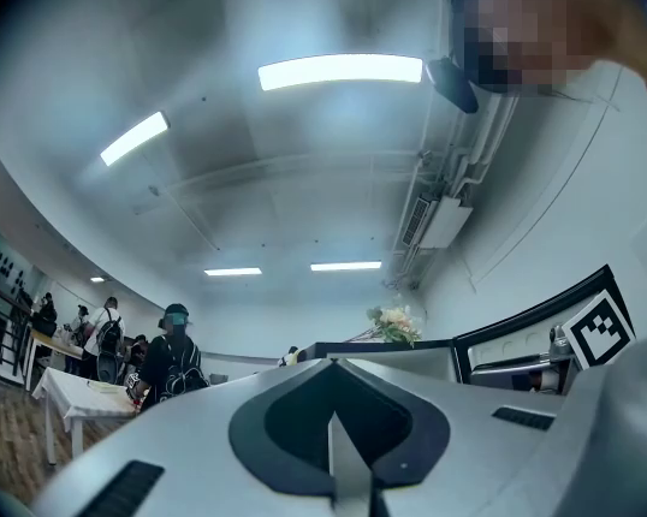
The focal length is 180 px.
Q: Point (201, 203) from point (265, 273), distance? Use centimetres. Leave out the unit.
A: 220.8
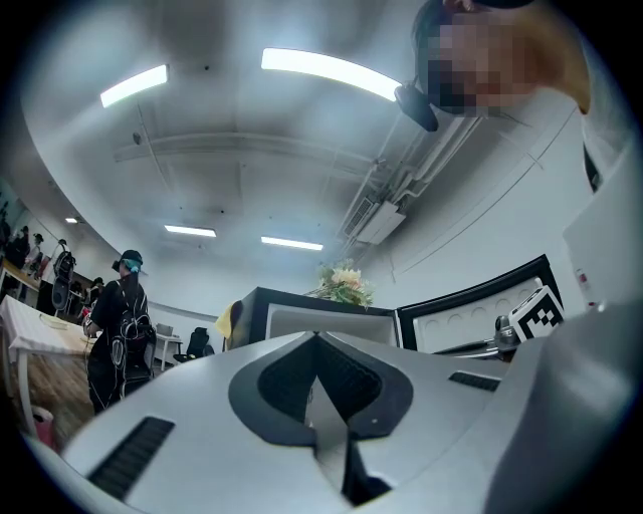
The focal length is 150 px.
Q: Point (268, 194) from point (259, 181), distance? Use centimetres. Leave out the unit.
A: 30.9
